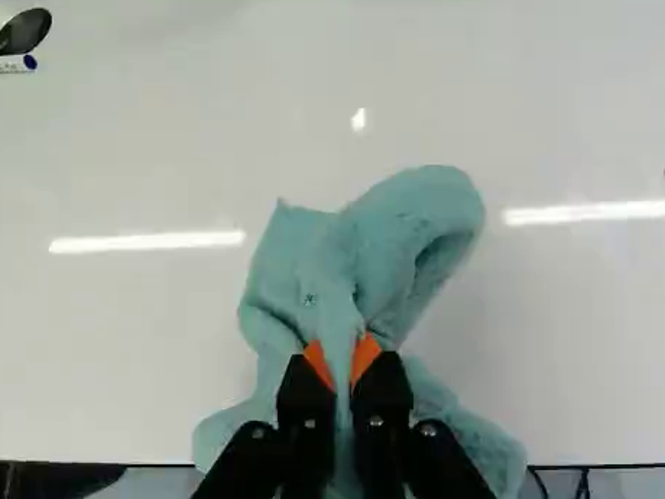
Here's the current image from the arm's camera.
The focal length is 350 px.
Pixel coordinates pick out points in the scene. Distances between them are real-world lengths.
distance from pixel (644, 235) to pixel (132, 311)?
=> 39.8 centimeters.
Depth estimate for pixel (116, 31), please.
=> 42.9 centimeters.
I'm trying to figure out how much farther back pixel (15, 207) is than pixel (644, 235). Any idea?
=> 10.5 centimeters.
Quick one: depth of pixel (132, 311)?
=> 28.5 centimeters.
